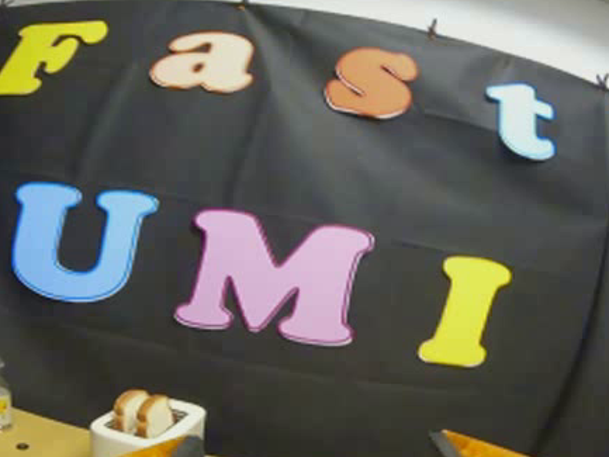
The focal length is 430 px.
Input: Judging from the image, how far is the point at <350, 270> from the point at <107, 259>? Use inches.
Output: 19.7
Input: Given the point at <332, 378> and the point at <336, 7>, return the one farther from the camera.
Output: point at <336, 7>
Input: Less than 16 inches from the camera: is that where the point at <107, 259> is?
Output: Nope
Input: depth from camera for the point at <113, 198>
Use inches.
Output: 32.6
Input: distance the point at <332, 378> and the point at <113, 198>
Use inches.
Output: 24.3
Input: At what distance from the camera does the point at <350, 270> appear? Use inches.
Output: 32.5
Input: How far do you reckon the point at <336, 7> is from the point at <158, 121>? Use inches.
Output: 22.1
